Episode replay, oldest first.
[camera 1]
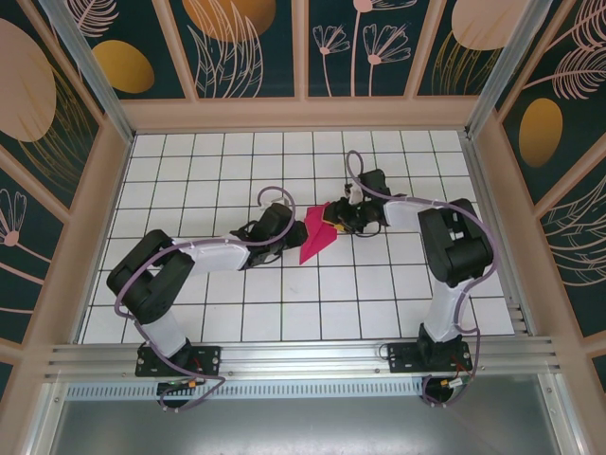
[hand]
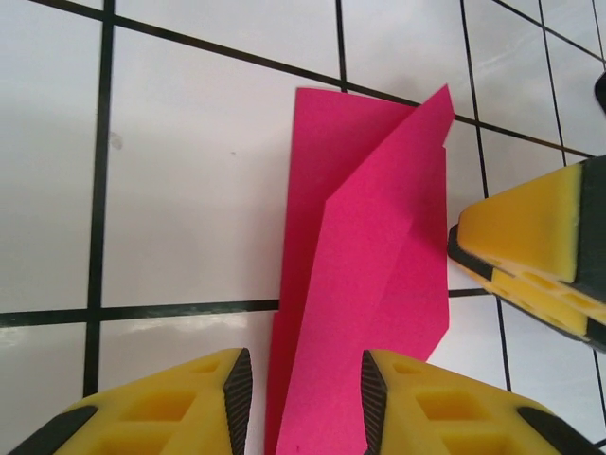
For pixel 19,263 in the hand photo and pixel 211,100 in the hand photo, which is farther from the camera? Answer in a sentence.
The farther one is pixel 211,100 in the hand photo.
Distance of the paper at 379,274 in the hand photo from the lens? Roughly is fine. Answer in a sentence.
It's 15 centimeters away.
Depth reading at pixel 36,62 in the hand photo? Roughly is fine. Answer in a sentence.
It's roughly 11 centimeters from the lens.
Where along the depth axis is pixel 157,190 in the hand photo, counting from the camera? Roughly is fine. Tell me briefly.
Approximately 13 centimeters.
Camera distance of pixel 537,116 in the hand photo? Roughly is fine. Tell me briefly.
27 centimeters.
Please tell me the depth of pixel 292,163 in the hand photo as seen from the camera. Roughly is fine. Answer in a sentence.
That's 16 centimeters.
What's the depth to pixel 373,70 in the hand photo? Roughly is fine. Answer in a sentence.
It's roughly 19 centimeters from the lens.
